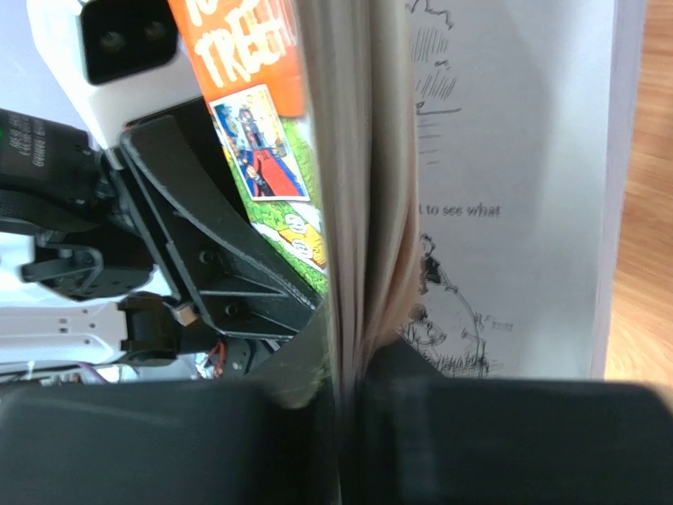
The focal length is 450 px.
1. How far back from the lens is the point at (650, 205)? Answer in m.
0.260m
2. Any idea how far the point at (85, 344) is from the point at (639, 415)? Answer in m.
0.554m
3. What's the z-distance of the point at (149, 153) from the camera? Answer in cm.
17.4cm
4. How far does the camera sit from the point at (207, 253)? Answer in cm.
20.3cm
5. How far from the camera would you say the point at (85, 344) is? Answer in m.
0.495m
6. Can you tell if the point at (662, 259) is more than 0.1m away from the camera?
Yes
